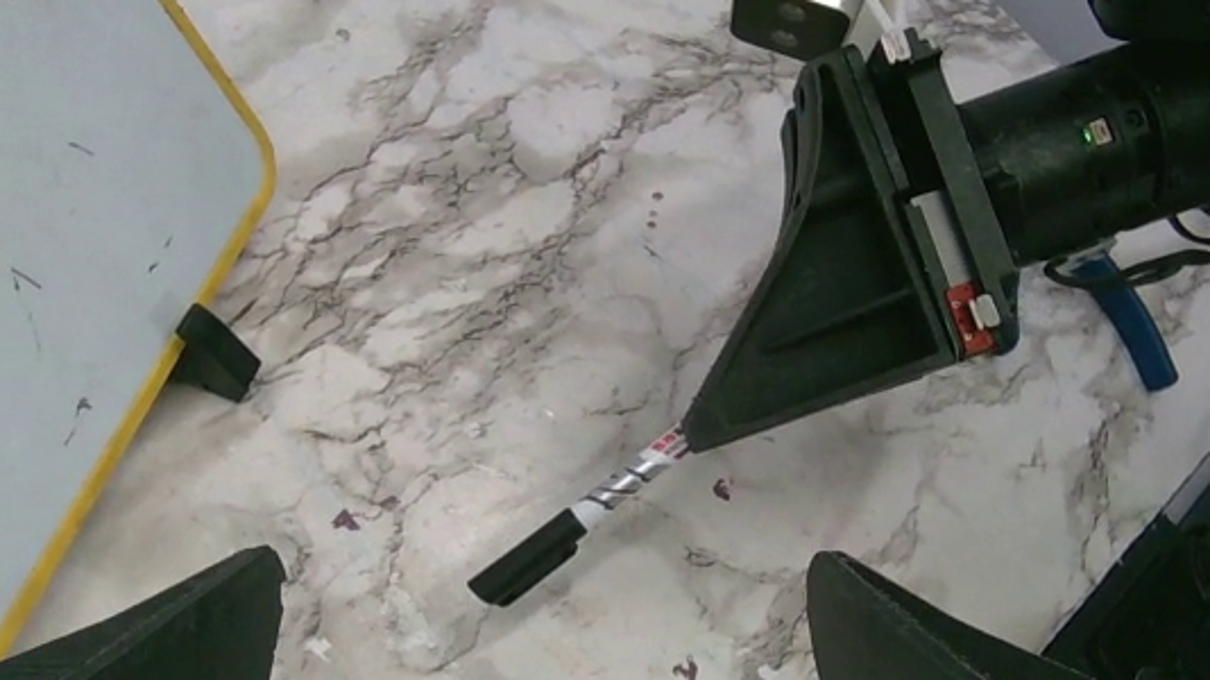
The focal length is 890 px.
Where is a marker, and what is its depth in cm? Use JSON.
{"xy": [547, 549], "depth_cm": 28.8}
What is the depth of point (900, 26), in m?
0.279
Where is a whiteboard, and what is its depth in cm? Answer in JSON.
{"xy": [64, 164], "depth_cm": 25.8}
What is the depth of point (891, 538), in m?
0.387
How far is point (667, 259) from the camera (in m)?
0.416
